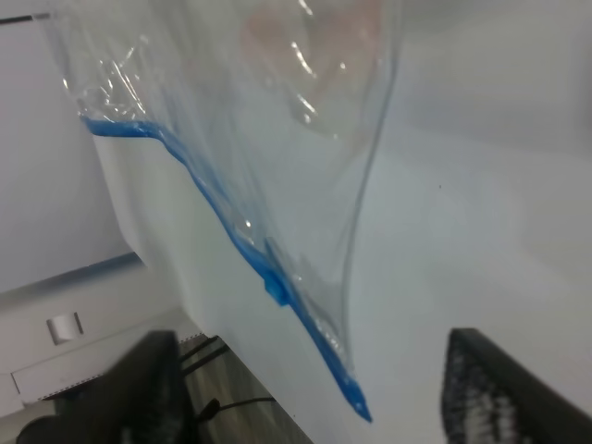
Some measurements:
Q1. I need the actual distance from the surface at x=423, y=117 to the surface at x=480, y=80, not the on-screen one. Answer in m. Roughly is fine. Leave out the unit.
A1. 0.03

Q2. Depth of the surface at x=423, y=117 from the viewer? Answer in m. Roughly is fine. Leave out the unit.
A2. 0.19

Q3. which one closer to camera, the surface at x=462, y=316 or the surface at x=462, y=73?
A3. surface at x=462, y=73

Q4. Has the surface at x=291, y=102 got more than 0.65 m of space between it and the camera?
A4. no

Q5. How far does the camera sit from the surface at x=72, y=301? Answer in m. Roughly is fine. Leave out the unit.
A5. 1.39

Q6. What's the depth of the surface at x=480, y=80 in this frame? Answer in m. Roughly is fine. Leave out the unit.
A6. 0.17

